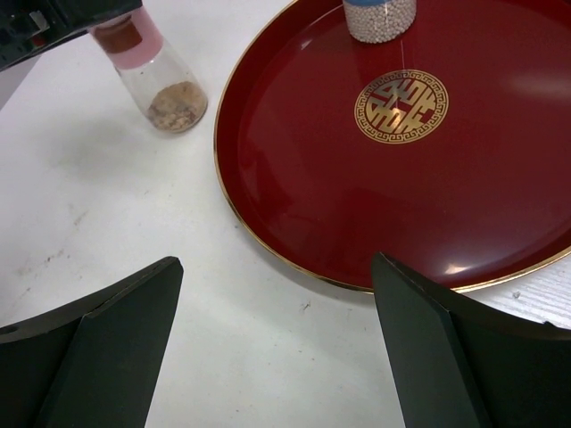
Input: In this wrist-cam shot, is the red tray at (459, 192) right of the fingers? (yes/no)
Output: Yes
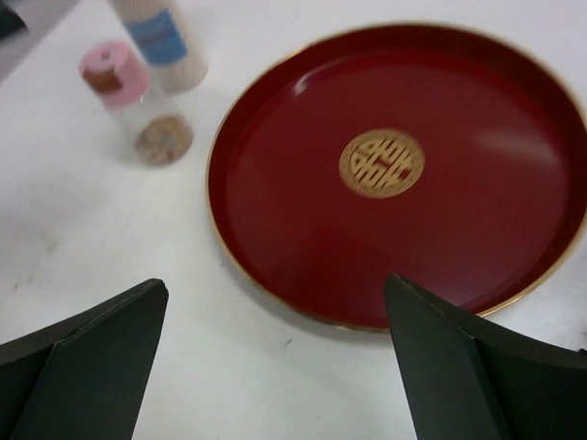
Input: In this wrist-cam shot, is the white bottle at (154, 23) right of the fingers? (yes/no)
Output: No
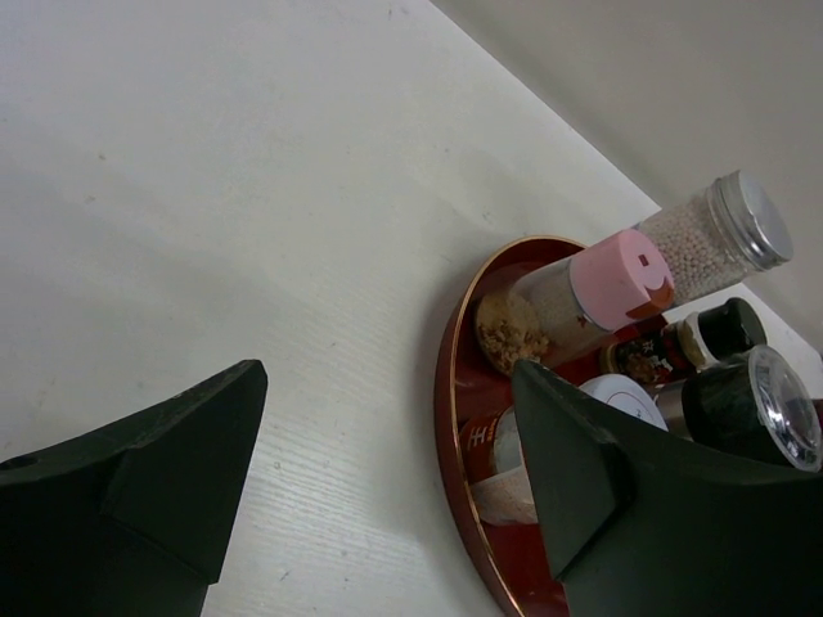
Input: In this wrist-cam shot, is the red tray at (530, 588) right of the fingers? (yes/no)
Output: Yes
